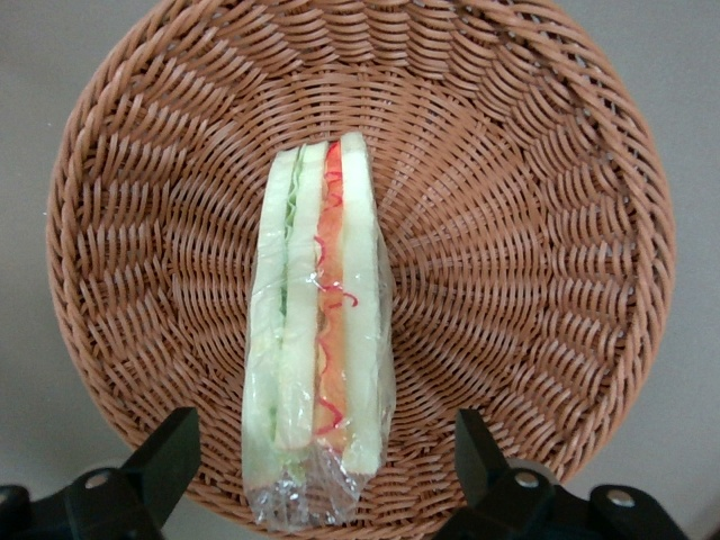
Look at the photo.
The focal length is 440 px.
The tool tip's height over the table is 105 mm.
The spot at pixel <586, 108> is 55 mm above the table.
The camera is 250 mm above the table.
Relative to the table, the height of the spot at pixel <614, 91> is 56 mm.
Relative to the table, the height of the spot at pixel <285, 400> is 118 mm.
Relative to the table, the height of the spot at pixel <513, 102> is 27 mm.
